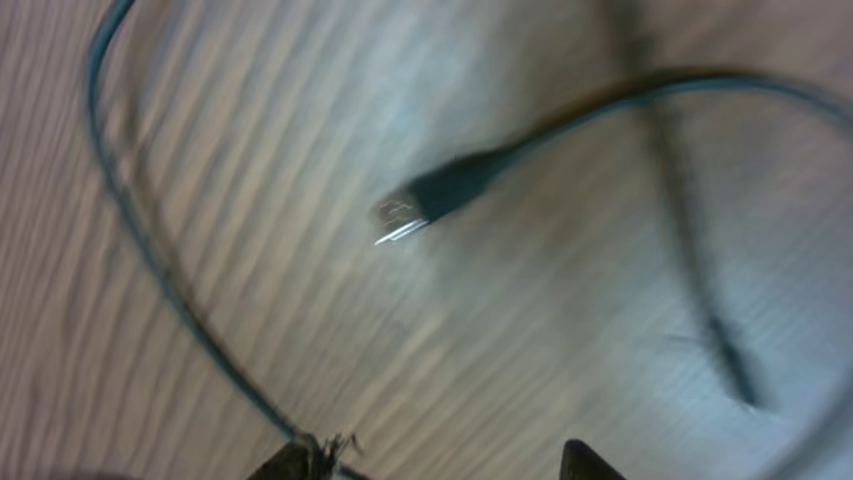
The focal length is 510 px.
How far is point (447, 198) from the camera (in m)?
0.16
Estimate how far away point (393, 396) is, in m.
0.20
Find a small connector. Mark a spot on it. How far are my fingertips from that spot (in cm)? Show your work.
Where the fingertips would meet: at (449, 463), depth ≈ 9.5 cm
Small connector: at (449, 186), depth ≈ 16.3 cm
Forward = object depth - fingertip depth = 16.3 - 9.5 = 6.8 cm
Right of the fingertips ≈ 0.0 cm
Down from the fingertips ≈ -6.4 cm
Total distance = √(forward² + right² + down²) = √(6.8² + 0.0² + (-6.4)²) = 9.3 cm
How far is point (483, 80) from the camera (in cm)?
14.9
